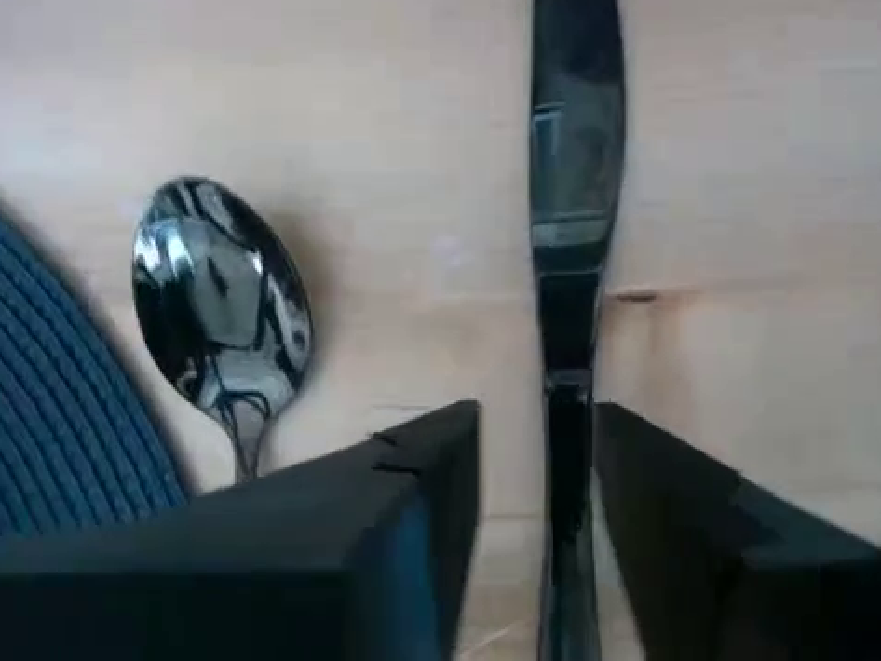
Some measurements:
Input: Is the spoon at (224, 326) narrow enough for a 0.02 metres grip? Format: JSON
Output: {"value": false}
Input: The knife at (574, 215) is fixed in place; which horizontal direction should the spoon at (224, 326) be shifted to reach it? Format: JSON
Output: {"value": "right"}
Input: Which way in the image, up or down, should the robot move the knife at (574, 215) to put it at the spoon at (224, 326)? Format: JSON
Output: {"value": "down"}
